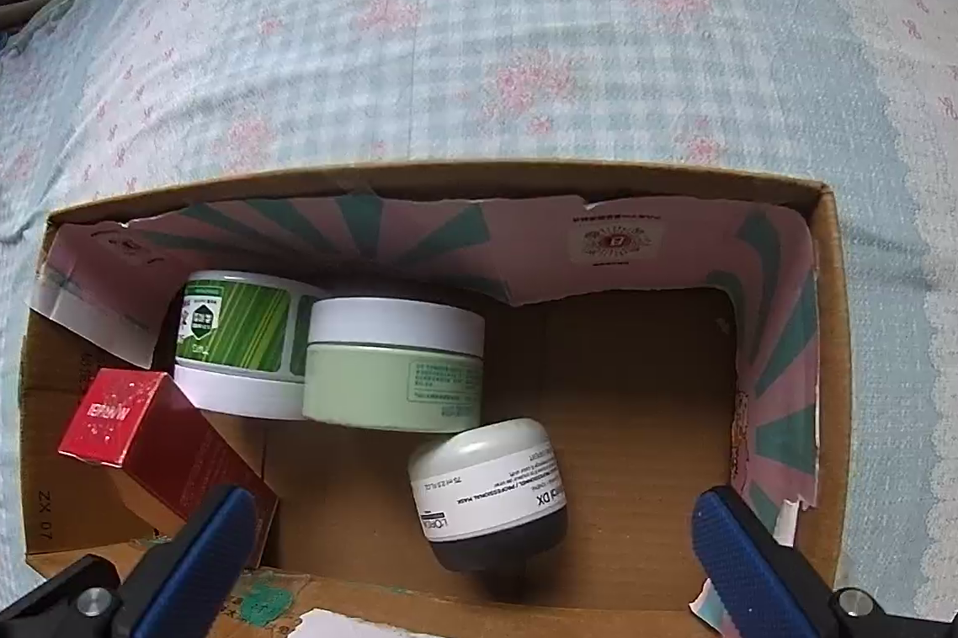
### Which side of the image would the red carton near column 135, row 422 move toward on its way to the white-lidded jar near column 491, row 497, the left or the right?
Right.

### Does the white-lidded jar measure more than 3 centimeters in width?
Yes.

